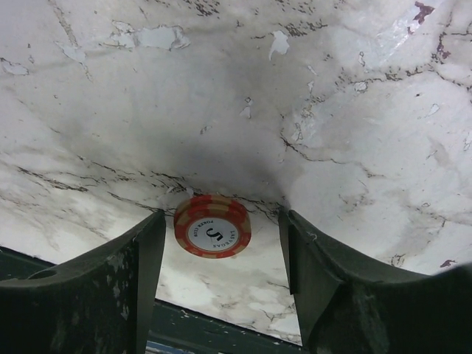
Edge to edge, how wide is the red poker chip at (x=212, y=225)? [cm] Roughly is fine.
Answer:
4
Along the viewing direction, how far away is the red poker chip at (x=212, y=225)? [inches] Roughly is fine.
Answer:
6
